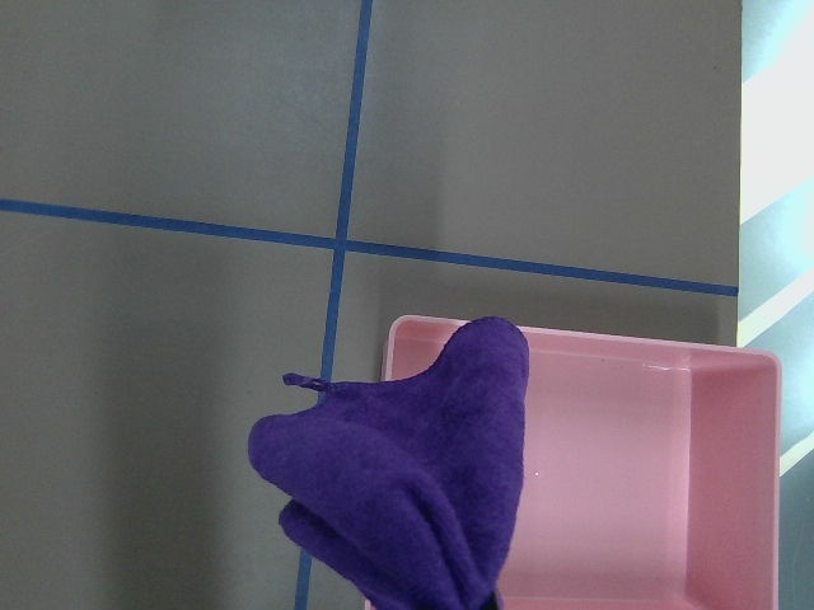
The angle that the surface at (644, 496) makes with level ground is 1 deg.
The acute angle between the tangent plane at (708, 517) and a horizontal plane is 85 deg.
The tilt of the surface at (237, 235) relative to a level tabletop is 0 deg.
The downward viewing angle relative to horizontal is 79 deg.
